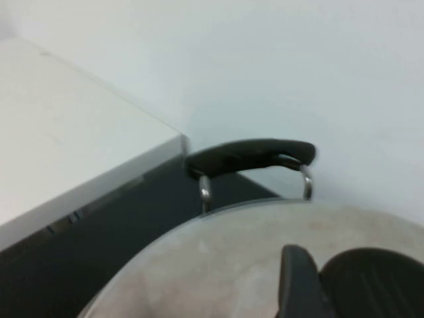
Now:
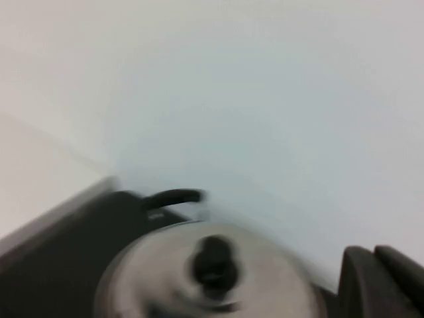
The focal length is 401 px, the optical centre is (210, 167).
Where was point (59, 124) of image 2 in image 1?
[105, 70]
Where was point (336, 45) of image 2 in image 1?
out of view
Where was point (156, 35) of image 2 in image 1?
out of view
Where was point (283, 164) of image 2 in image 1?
out of view
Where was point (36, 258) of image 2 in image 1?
[41, 258]
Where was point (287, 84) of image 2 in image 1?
out of view
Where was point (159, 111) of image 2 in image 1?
[238, 19]
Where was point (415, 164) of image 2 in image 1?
out of view
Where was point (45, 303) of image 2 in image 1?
out of view
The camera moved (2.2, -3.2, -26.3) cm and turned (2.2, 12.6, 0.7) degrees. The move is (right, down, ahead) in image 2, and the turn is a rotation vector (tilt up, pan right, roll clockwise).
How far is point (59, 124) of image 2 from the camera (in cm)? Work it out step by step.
Match in image 1: (105, 70)
Lens distortion: small
Without the rotation = (105, 70) rotated by (-2.2, -12.6, -0.7) degrees = (4, 80)
Disparity in x = 4 - 59 = -55 px
Pixels from centre = 4 - 210 = -206 px
Depth = (focal length * move right - pixels from centre * move ahead) / disparity = (401 * 2.2 - (-206) * (-26.3)) / (-55) = (882.2 - 5417.8) / (-55) = -4535.6 / (-55) = 82.5 cm
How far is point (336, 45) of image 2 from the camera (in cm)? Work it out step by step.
Match in image 1: out of view, so can't triangulate
Estimated depth ≈ 43.4 cm
